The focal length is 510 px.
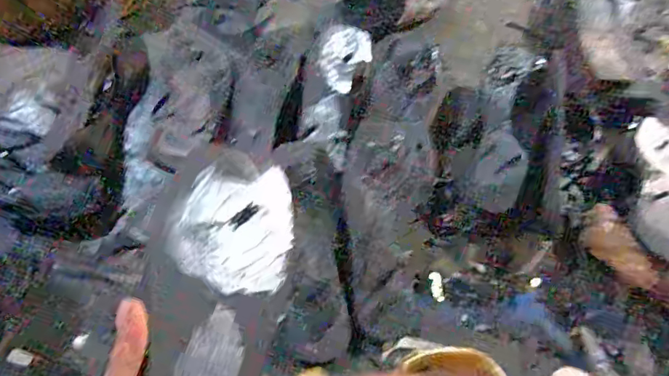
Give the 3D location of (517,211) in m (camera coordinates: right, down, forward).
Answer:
(0.226, 0.028, 0.639)

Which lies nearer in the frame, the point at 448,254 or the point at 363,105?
the point at 448,254

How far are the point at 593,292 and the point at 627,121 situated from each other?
0.815 ft

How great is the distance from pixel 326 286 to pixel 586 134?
395 mm

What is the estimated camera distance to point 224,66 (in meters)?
0.71

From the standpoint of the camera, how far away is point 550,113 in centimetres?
67.2

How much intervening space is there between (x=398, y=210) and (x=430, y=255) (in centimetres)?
6.5

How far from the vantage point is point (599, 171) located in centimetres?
64.7

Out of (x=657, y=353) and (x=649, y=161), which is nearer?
(x=657, y=353)

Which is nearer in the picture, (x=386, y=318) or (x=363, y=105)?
(x=386, y=318)

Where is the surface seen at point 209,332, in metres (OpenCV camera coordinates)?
(-0.074, 0.085, 0.304)

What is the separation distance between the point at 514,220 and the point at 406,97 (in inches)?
8.40

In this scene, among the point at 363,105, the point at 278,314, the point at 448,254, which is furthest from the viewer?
the point at 363,105

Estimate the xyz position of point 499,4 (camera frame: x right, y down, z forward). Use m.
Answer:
(0.286, -0.320, 0.888)

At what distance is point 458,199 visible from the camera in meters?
0.65

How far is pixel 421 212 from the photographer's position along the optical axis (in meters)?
0.63

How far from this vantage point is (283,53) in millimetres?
744

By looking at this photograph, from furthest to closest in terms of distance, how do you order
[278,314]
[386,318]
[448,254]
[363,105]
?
[363,105]
[448,254]
[386,318]
[278,314]

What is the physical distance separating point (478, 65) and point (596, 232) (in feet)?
0.89

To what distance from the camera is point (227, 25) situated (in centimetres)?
77.5

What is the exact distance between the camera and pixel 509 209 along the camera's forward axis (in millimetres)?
641

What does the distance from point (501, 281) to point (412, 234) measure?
117 millimetres

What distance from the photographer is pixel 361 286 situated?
1.869 feet
